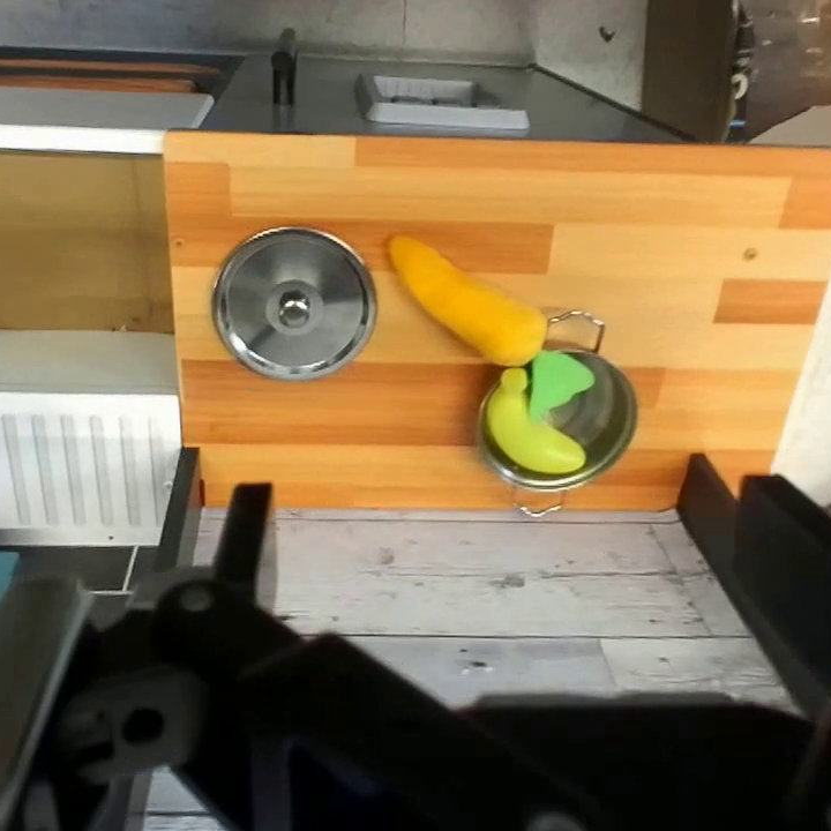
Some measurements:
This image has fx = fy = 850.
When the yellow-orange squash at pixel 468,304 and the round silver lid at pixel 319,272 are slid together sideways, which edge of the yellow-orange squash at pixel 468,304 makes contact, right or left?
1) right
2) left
2)
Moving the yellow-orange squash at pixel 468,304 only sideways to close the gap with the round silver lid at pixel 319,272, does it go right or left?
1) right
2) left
2)
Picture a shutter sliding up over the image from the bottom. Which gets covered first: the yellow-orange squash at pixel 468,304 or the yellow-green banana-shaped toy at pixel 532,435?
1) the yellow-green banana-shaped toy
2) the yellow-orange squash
1)
